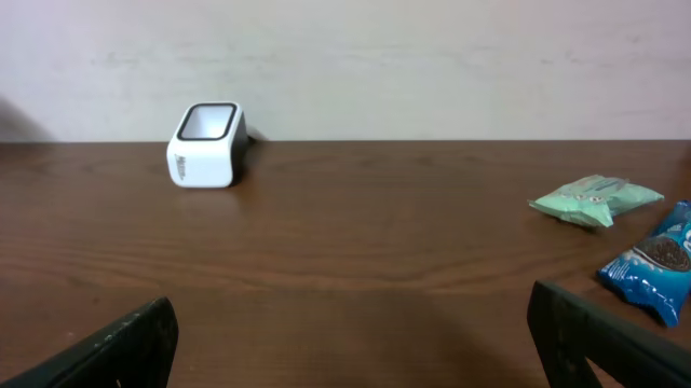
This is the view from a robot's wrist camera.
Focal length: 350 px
Could you say whether the green packet at (598, 197) or the blue packet at (649, 273) is closer to the end effector tips? Format: JSON
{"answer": "blue packet"}
left/right distance from the fingertips to the white barcode scanner
Answer in cm. Format: JSON Use signs: + is right.
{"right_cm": -17.3}
Along the approach axis, how far is the white barcode scanner ahead of the jaws (cm)? Format: JSON
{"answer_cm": 36.3}
